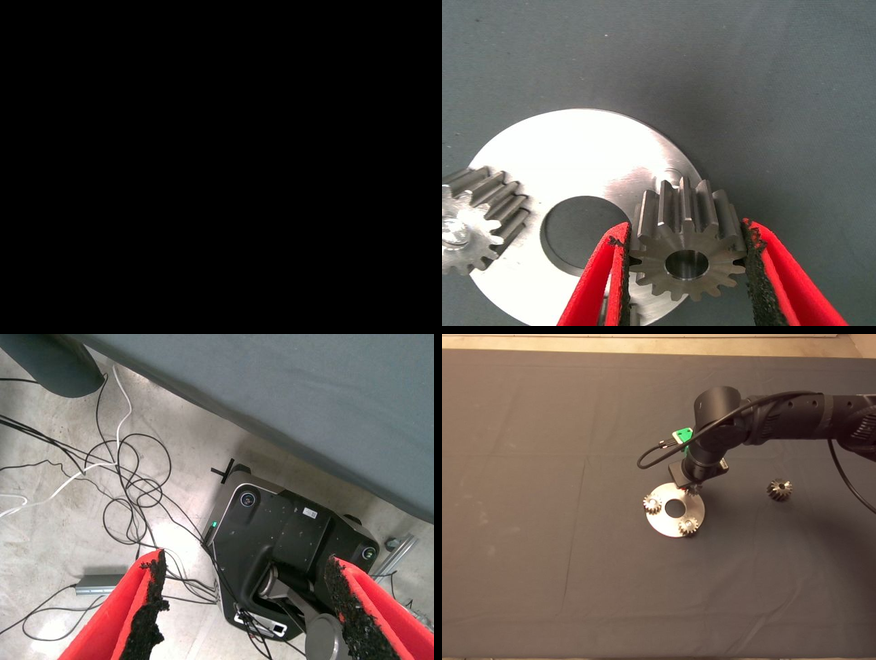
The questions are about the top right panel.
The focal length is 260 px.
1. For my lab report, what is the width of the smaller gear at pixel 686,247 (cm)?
3.5 centimeters.
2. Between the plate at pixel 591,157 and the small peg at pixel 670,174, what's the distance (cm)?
4.1 centimeters.
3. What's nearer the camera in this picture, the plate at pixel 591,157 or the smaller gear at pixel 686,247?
The smaller gear.
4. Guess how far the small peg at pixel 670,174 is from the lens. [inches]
5.2 inches.
